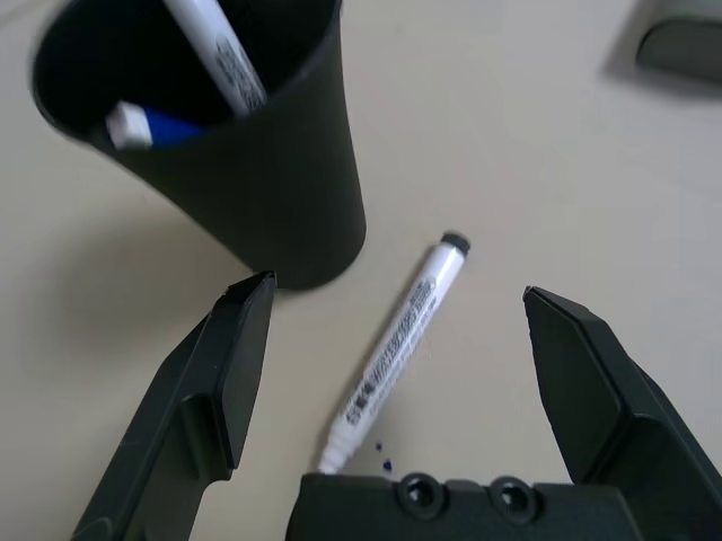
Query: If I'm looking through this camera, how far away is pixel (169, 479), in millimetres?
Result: Around 74 mm.
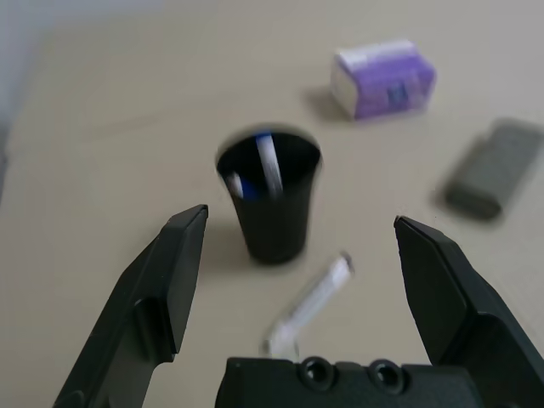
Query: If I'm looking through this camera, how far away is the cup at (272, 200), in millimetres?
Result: Around 247 mm.
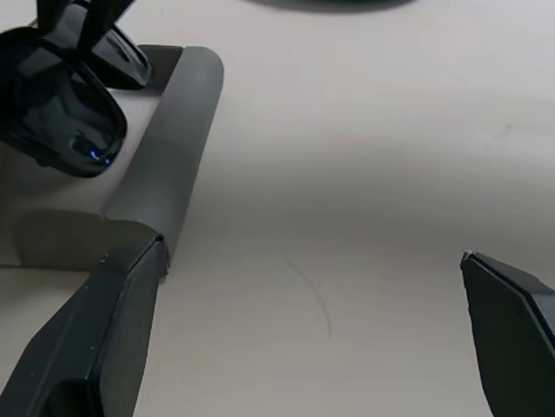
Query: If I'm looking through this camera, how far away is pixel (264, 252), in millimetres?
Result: Around 219 mm.
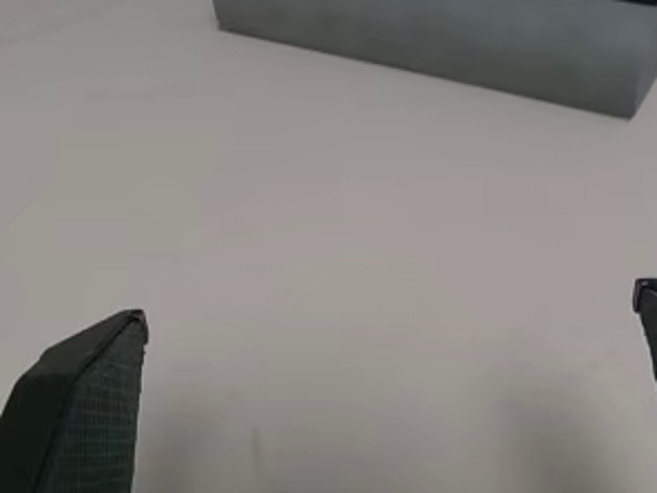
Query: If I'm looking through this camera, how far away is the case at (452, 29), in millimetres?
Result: Around 279 mm.
